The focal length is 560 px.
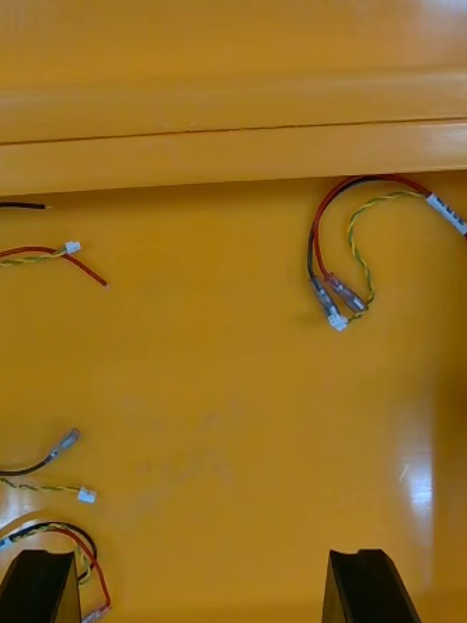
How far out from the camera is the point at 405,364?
0.864 feet

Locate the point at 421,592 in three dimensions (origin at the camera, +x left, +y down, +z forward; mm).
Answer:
(-101, 152, 307)

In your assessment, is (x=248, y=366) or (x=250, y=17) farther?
(x=248, y=366)

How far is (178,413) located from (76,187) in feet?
0.429

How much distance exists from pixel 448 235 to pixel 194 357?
12.4 centimetres

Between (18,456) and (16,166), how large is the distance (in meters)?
0.156

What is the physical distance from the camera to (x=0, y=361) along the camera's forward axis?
0.247 metres

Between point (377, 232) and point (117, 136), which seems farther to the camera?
point (377, 232)

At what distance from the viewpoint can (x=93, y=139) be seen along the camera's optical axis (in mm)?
162

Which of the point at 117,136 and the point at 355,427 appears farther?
the point at 355,427

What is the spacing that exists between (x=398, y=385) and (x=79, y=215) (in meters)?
0.166

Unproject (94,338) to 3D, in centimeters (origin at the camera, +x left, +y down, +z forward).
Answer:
(6.3, 1.2, 24.7)

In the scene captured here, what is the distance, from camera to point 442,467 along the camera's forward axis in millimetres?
283

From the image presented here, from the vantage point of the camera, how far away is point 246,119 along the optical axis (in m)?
0.163

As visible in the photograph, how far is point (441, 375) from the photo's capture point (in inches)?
10.49

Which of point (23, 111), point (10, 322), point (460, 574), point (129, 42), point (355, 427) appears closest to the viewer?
point (23, 111)

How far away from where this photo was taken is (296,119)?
0.540 ft

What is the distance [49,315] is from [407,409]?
0.173m

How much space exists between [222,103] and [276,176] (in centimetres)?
2.7

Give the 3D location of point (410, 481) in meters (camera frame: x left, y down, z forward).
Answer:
(-0.088, 0.085, 0.284)

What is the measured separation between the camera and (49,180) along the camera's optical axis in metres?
0.164

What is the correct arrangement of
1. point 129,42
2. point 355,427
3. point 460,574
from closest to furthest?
1. point 129,42
2. point 355,427
3. point 460,574

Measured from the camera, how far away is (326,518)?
0.287 meters
